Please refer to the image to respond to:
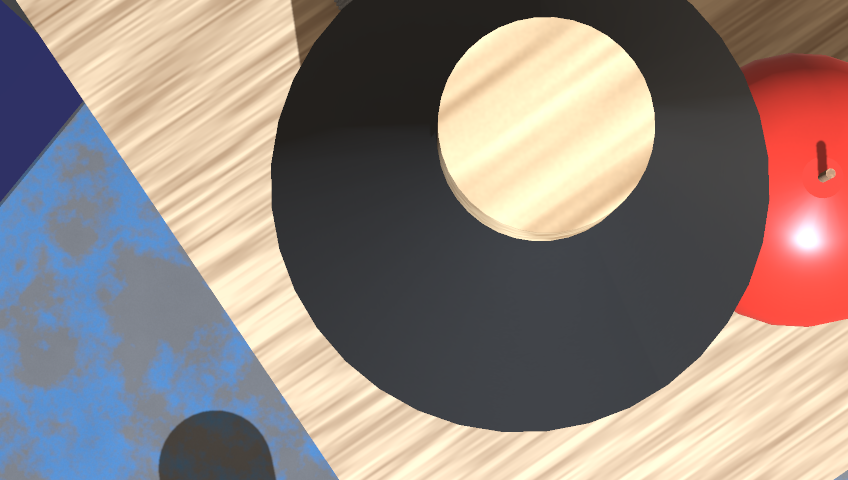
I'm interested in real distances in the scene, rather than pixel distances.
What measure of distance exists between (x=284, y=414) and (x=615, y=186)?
0.752 meters

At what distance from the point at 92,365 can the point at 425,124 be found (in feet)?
2.417

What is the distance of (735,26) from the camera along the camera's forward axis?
1.961 feet

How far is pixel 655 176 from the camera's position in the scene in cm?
31.3

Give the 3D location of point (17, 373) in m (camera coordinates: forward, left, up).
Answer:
(1.023, 0.203, -0.067)

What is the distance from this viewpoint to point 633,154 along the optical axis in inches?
11.10

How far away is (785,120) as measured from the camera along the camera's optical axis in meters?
0.529

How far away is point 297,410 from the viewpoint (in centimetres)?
59.0

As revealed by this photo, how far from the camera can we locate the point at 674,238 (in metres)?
0.326

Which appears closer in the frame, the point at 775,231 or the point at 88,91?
the point at 775,231

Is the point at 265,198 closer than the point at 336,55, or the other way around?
the point at 336,55

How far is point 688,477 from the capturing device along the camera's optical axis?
588mm

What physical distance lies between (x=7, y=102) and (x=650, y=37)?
1.480 meters

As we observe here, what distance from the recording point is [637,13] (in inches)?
13.37

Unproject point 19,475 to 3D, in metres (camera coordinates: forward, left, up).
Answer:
(1.020, 0.201, -0.117)

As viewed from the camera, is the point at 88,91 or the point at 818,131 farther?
the point at 88,91

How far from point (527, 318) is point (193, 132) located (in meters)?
0.287
